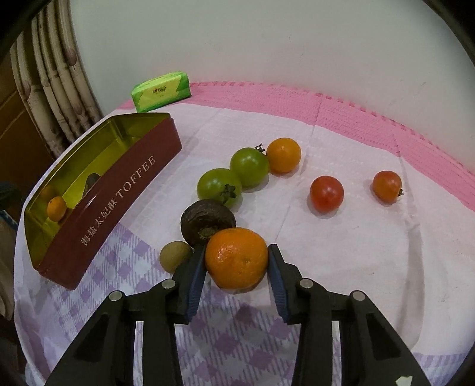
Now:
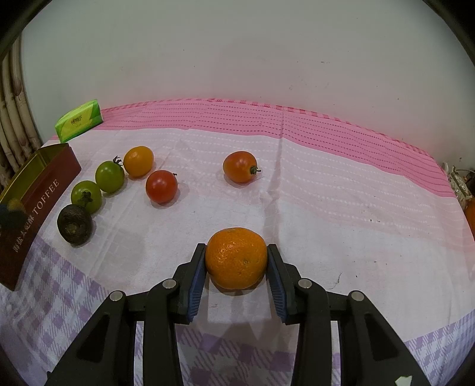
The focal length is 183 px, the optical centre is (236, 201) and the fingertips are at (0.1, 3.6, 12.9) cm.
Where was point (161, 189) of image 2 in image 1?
[329, 199]
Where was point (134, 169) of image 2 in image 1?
[282, 164]
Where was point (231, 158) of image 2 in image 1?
[382, 175]
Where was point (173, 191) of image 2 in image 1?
[340, 201]
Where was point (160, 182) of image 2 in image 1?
[330, 191]
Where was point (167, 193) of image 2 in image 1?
[334, 203]
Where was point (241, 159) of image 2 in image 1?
[393, 180]
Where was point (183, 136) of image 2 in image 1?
[313, 132]
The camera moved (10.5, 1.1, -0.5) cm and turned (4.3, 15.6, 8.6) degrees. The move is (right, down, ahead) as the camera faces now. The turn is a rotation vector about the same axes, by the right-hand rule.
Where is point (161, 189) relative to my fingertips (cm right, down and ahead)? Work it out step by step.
Match in image 1: (329, 199)
Lens distortion: too large to triangulate
Estimated depth ~ 15.2 cm
Right of the camera ~ -6.6 cm
Down from the camera ~ -1.0 cm
Offset = (right, down, depth) - fingertips = (-6.6, -1.0, 15.2) - (0.1, 3.6, 12.9) = (-6.7, -4.6, 2.3) cm
Between the fingers? no
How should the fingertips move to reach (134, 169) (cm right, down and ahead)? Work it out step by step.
Match in image 1: (282, 164)
Lens distortion: too large to triangulate
Estimated depth ~ 17.7 cm
Right of the camera ~ -11.2 cm
Down from the camera ~ -3.6 cm
Offset = (right, down, depth) - fingertips = (-11.2, -3.6, 17.7) - (0.1, 3.6, 12.9) = (-11.3, -7.2, 4.8) cm
Between the fingers? no
